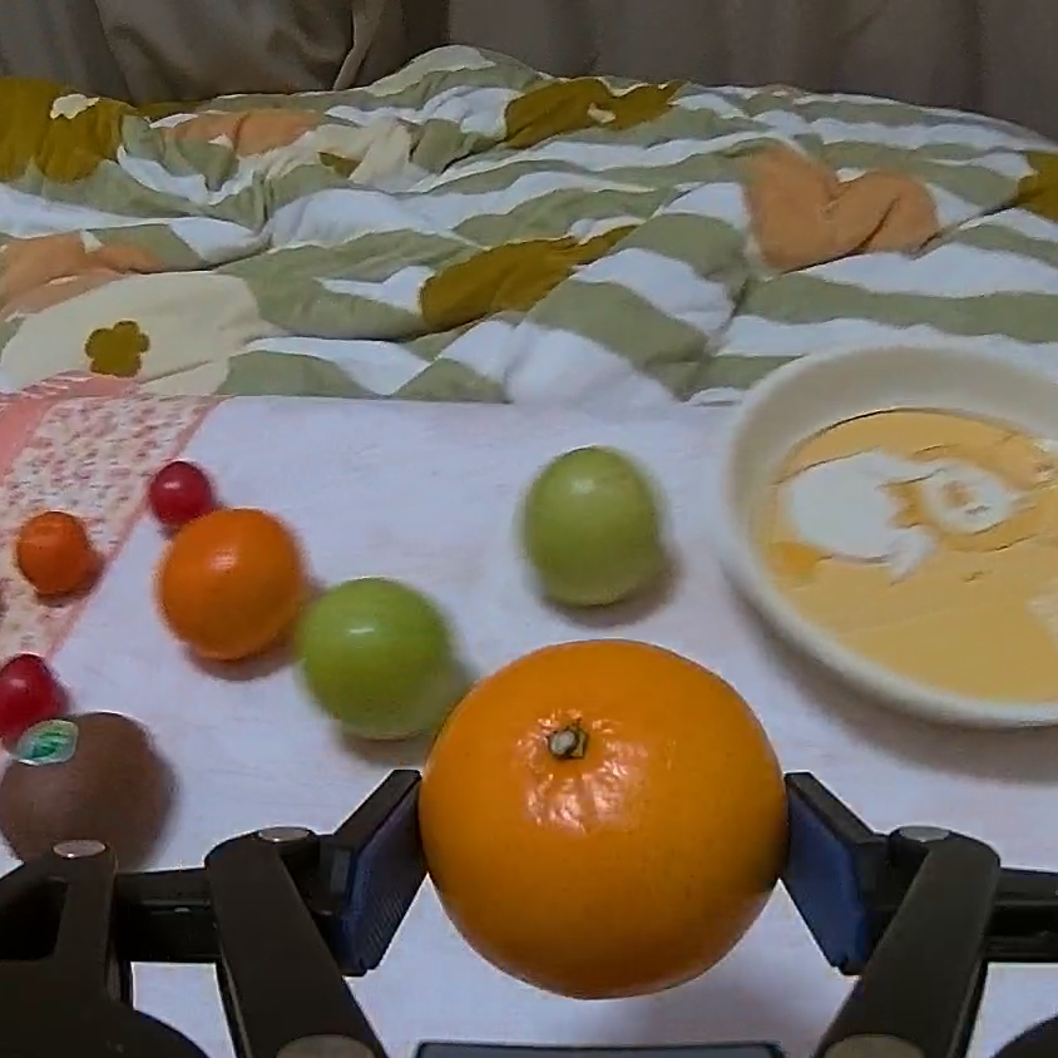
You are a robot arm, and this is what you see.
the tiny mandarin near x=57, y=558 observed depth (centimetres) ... 35
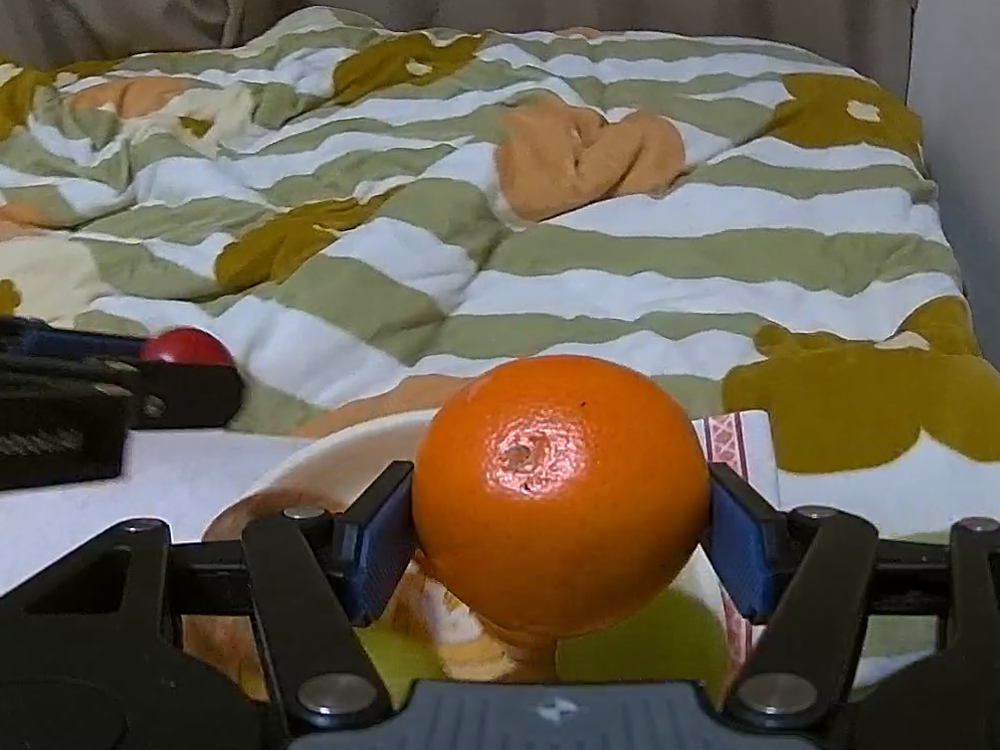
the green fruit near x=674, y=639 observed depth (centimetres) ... 19
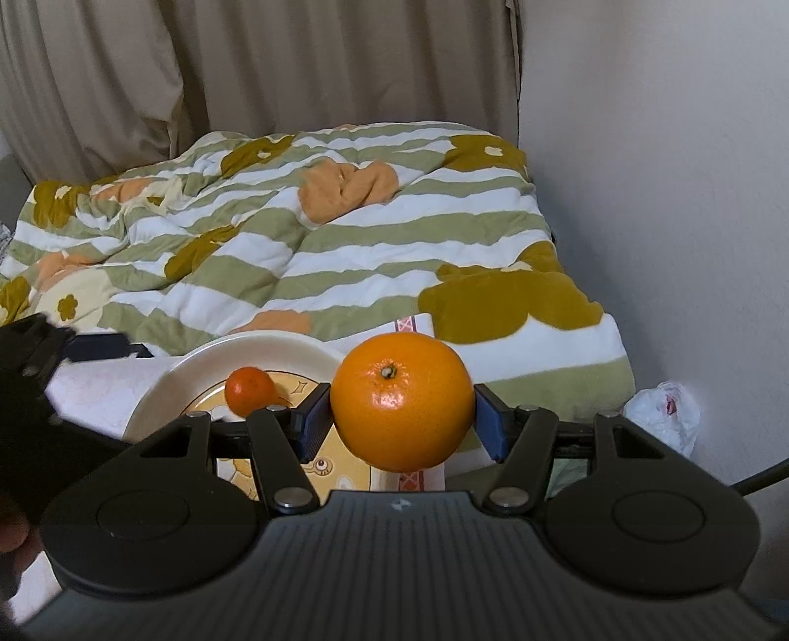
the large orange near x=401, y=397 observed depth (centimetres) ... 11
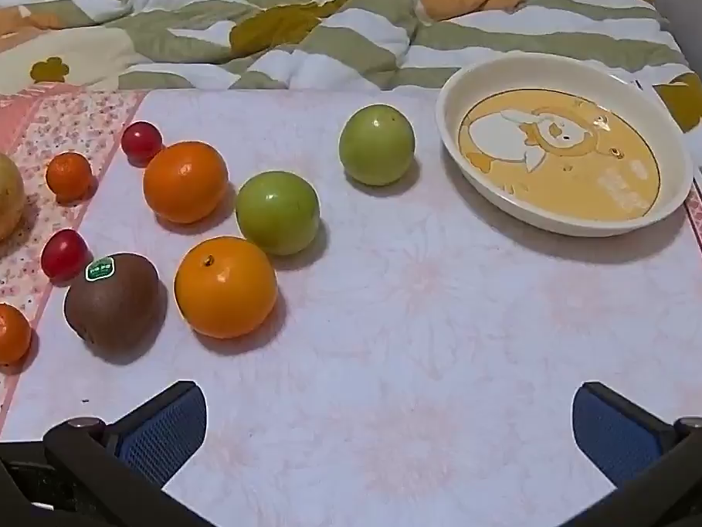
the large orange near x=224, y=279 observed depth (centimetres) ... 30
